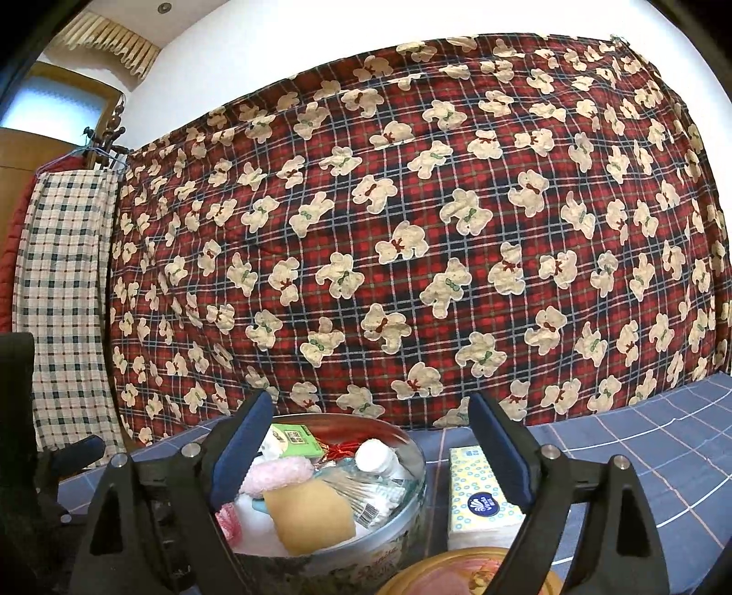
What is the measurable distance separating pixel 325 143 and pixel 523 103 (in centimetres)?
38.8

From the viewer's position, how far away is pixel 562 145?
31.8 centimetres

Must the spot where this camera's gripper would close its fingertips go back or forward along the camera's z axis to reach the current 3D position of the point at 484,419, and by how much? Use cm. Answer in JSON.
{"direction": "back", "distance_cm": 3.3}

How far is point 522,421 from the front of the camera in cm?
39.4

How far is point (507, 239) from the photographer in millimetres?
363

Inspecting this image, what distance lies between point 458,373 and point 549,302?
178 mm

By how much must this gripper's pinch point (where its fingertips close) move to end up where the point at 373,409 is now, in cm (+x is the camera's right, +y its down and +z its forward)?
(0.5, 11.5, 30.6)

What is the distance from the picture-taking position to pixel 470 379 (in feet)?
1.30

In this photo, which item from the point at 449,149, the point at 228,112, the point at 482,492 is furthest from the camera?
the point at 228,112

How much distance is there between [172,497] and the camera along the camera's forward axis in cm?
4.8

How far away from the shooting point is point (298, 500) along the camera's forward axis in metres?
0.20

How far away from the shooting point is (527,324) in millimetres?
370

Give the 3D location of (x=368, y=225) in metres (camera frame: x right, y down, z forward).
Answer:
(-0.001, -0.135, 0.406)

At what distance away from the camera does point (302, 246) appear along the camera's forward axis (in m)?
0.44

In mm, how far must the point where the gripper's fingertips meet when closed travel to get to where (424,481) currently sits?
127

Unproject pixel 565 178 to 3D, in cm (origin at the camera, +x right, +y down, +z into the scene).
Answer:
(31.5, -22.0, 33.0)

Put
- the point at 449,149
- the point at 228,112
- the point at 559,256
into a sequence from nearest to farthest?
the point at 559,256
the point at 449,149
the point at 228,112

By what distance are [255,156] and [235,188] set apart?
7.8cm

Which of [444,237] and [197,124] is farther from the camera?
[197,124]

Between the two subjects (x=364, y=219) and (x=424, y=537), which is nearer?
(x=424, y=537)

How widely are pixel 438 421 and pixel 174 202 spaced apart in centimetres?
73.6

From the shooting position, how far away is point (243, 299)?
46.9cm

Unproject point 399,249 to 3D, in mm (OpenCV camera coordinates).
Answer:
(43, -96, 398)

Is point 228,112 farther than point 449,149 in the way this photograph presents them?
Yes

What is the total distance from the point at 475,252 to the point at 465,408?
9.33 inches

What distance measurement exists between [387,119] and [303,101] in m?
0.21

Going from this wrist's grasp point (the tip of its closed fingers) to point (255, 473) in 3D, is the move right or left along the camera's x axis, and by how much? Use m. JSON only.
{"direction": "left", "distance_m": 0.106}
